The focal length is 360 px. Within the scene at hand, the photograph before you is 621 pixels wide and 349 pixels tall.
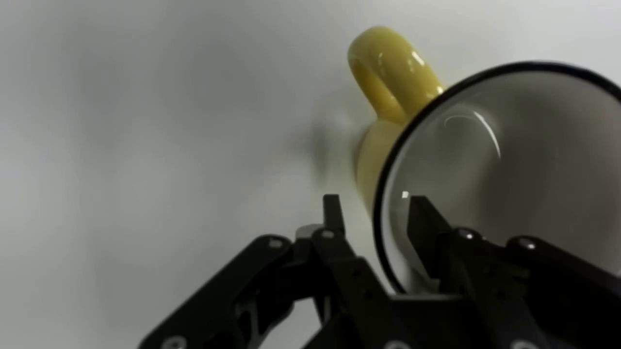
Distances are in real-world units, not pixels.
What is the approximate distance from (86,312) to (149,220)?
69 mm

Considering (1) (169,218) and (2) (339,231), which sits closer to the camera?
(2) (339,231)

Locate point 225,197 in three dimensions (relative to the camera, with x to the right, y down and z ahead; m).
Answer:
(-0.047, 0.011, 0.191)

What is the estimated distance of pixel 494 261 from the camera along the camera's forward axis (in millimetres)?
103

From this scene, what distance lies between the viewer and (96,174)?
186mm

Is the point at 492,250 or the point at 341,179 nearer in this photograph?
the point at 492,250

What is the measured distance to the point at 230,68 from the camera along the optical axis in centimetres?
17.7

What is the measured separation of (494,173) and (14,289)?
0.27 metres

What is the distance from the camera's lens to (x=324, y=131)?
184mm

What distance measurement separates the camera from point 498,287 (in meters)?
0.09

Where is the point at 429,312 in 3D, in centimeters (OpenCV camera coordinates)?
(3.0, 3.5, 9.1)

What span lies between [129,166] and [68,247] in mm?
58

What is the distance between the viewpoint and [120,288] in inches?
7.85

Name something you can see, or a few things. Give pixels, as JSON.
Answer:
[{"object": "cup", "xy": [524, 155]}]

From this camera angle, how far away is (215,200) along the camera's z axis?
19.1 centimetres

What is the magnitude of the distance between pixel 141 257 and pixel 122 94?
8.8cm

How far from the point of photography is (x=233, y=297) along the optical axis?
93 millimetres

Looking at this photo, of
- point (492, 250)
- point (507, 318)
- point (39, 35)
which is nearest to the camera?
point (507, 318)
